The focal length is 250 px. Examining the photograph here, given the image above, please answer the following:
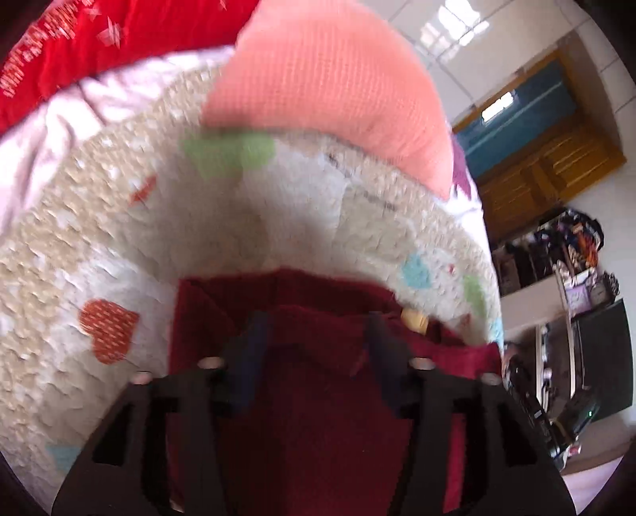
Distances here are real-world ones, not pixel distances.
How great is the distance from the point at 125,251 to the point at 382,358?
17.3 cm

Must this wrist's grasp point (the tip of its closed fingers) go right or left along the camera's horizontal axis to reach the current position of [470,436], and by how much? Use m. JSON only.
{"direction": "right", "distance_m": 0.051}

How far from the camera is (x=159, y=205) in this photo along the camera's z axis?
0.527ft

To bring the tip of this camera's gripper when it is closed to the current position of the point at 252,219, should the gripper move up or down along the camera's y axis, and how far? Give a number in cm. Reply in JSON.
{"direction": "up", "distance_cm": 6.9}

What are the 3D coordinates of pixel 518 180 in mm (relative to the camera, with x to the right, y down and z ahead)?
(2248, -880, 1903)

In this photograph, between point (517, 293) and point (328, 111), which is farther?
point (517, 293)

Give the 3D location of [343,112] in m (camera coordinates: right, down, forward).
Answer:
(0.031, -0.155, 0.224)

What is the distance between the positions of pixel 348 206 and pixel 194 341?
0.201 m

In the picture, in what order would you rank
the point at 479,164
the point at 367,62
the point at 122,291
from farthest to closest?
the point at 479,164
the point at 367,62
the point at 122,291

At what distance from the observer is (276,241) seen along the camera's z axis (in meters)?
0.203

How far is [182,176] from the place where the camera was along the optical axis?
0.177 m

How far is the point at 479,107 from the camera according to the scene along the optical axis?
5.379ft

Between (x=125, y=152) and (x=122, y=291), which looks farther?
(x=125, y=152)

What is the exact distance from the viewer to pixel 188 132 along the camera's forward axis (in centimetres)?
19.1

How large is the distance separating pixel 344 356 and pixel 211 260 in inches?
4.69

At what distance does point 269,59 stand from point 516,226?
2.597 meters

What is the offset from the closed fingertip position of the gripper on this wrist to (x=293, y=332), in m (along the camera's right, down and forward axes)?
(-0.014, 0.013, 0.028)

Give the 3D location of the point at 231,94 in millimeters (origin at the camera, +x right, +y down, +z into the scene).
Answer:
(-75, -150, 175)

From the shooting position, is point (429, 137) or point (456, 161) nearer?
point (429, 137)

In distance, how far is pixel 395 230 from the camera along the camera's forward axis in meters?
0.290

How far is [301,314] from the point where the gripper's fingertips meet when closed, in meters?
0.033

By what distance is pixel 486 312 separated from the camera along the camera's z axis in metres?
0.364

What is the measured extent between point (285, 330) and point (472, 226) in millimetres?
516

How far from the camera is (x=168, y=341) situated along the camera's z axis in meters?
0.133

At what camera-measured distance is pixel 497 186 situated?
2.168 metres

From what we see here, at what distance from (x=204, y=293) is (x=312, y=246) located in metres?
0.109

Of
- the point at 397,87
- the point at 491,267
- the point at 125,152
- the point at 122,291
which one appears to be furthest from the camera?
the point at 491,267
